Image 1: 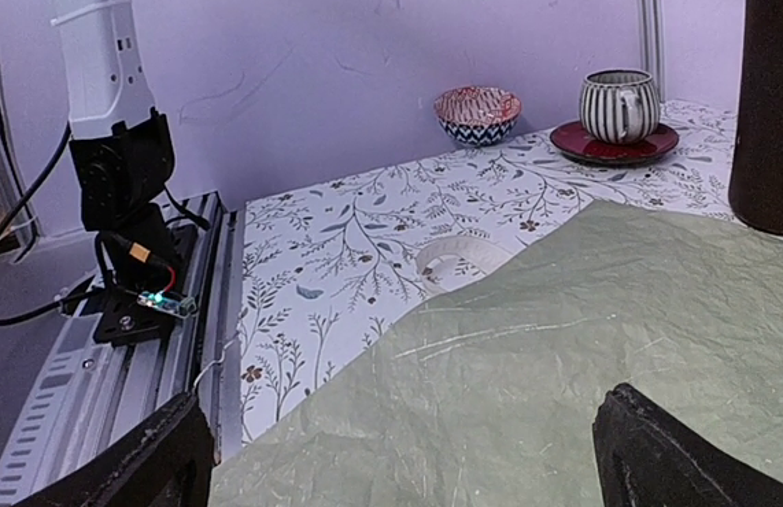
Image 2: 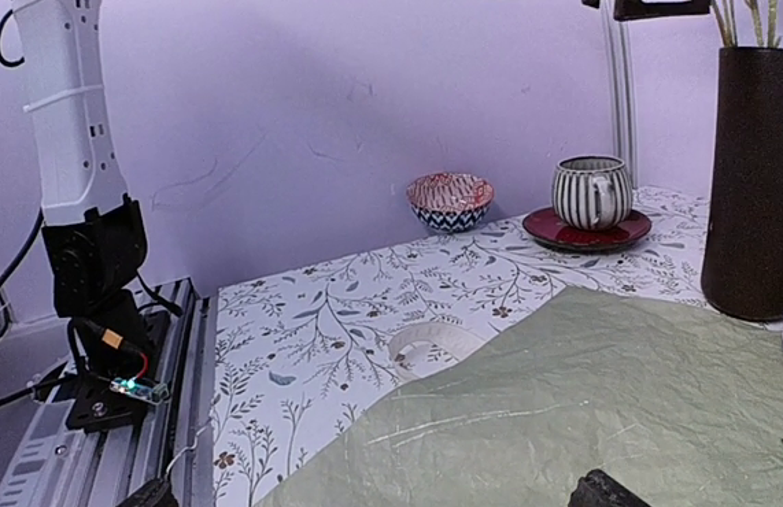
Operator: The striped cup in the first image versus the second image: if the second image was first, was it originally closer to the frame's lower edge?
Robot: yes
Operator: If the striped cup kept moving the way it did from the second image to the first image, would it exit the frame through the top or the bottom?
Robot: the top
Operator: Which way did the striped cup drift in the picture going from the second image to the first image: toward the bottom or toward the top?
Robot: toward the top
